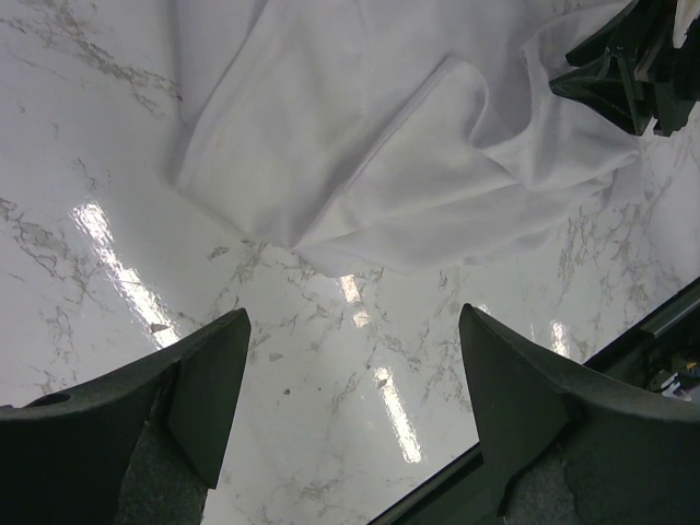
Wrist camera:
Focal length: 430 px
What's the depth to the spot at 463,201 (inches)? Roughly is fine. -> about 13 in
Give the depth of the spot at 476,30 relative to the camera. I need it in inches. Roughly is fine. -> about 13 in
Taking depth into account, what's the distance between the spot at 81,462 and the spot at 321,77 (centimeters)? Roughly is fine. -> about 27 cm
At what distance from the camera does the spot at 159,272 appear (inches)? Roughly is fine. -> about 11 in
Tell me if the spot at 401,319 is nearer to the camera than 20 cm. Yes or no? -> no
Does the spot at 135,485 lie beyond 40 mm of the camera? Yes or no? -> yes
